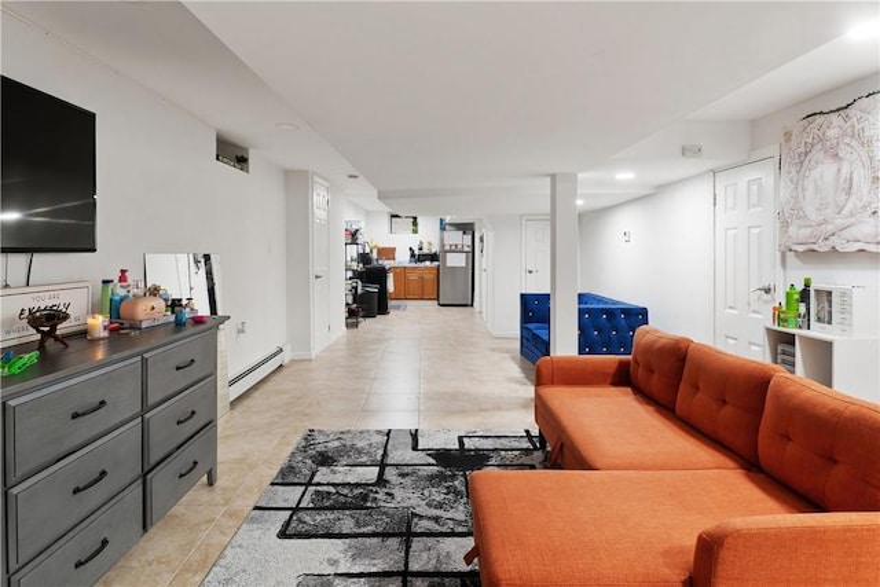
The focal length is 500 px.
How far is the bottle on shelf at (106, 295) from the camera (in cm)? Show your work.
Endpoints: (107, 279), (105, 316)
Real size ~ 18.8 cm
Apparent size = sqrt((107 - 105)**2 + (316 - 279)**2) = 37 px
Distance = focal length * real size / apparent size = 500 * 18.8 / 37 = 254.1 cm
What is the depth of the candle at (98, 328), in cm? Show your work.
Endpoints: (97, 313), (97, 339)
Real size ~ 11.3 cm
Apparent size = 339 - 313 = 26 px
Distance = focal length * real size / apparent size = 500 * 11.3 / 26 = 217.3 cm
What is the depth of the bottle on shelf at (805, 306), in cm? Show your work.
Endpoints: (805, 277), (804, 329)
Real size ~ 35.8 cm
Apparent size = sqrt((805 - 804)**2 + (329 - 277)**2) = 52 px
Distance = focal length * real size / apparent size = 500 * 35.8 / 52 = 344.2 cm
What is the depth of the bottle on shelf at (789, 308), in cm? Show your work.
Endpoints: (791, 283), (789, 327)
Real size ~ 30.6 cm
Apparent size = sqrt((791 - 789)**2 + (327 - 283)**2) = 44 px
Distance = focal length * real size / apparent size = 500 * 30.6 / 44 = 347.7 cm
